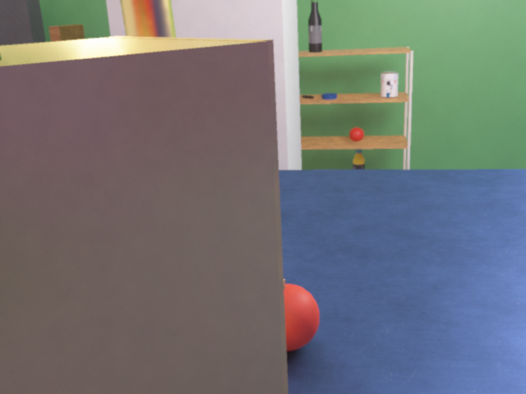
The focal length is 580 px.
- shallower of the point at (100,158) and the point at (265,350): point at (100,158)
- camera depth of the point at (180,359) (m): 0.427
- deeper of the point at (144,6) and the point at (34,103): point at (144,6)
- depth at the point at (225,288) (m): 0.438
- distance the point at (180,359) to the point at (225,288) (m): 0.062
